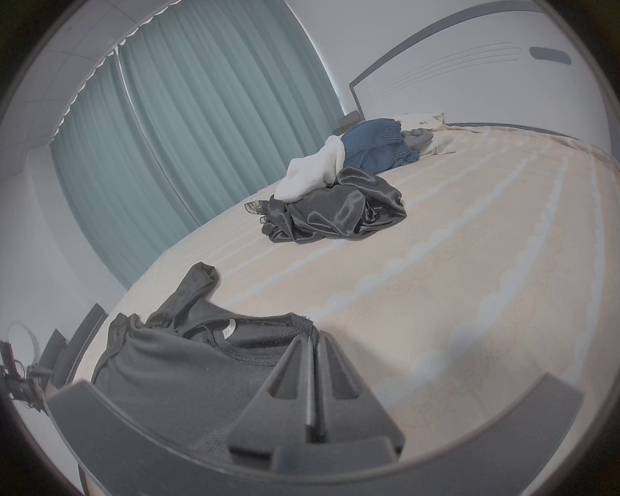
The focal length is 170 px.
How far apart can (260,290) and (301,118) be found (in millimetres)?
1604

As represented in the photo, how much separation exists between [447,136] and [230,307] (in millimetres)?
532

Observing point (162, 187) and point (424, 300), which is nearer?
point (424, 300)

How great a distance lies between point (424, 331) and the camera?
84 millimetres

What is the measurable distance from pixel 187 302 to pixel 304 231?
0.19 m

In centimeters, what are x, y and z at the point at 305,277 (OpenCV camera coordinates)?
(-0.4, 3.1, 17.5)

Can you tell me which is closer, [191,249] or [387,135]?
[387,135]

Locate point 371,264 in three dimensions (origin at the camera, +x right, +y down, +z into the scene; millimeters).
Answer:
(58, 15, 150)

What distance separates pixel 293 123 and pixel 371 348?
165.5 centimetres

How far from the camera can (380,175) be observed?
0.34 metres

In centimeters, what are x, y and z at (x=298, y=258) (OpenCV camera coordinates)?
(-1.4, 1.3, 20.9)

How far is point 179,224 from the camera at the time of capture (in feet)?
4.64

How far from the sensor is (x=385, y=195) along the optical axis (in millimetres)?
190

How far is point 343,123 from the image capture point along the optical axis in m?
1.26

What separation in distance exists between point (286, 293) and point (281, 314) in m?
0.03

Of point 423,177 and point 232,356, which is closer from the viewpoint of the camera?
point 232,356

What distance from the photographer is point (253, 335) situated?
117 millimetres

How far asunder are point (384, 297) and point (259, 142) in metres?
1.56

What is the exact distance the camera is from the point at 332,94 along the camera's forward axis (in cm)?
117.9

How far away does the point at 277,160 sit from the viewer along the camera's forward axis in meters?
1.37

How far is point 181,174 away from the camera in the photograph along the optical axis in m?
1.22

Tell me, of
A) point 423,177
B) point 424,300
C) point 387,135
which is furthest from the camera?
point 387,135

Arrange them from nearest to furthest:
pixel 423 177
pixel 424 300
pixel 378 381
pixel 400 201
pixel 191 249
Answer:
pixel 378 381 → pixel 424 300 → pixel 400 201 → pixel 423 177 → pixel 191 249
